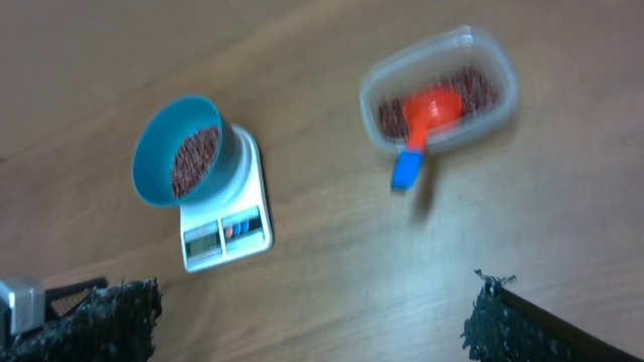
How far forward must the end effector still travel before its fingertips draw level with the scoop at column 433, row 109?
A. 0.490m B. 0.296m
B
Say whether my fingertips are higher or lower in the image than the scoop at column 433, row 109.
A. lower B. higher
A
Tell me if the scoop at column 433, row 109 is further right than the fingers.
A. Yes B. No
A
